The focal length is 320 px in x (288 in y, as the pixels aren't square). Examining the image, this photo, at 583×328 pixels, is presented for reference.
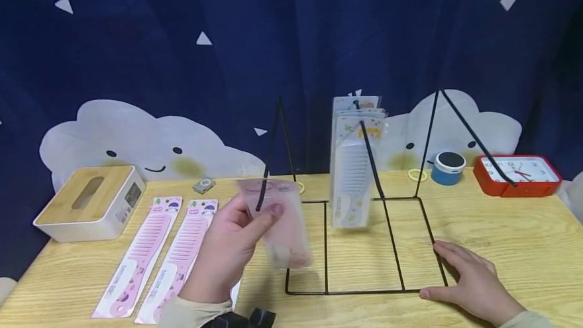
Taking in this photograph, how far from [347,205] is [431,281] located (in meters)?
0.191

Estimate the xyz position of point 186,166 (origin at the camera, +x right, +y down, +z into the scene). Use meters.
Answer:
(-0.218, 0.005, 0.706)

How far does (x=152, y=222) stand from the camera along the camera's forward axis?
0.645 metres

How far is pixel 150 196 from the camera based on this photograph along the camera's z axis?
707mm

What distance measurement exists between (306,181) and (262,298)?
0.282m

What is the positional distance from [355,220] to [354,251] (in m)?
0.067

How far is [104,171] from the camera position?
69.1 centimetres

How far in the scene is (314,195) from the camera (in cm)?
66.1

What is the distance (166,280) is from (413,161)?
531 millimetres

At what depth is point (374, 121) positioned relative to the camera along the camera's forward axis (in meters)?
0.380

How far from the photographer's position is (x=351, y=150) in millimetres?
414

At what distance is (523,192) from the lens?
22.74 inches

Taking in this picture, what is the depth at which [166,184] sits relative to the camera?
73.8 cm

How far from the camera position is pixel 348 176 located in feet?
1.490

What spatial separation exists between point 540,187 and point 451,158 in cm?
18.5

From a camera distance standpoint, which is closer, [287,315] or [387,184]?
[287,315]

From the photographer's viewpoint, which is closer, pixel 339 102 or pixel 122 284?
pixel 339 102

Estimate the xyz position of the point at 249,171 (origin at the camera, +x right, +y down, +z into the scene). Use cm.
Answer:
(-9.1, 1.9, 71.9)

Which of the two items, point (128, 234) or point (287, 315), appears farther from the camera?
point (128, 234)

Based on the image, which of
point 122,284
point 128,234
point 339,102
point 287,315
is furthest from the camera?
point 128,234

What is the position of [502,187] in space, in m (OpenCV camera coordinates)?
(0.422, 0.051, 0.586)

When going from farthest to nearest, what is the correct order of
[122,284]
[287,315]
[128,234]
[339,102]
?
[128,234]
[122,284]
[287,315]
[339,102]

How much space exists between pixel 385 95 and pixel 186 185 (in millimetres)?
471
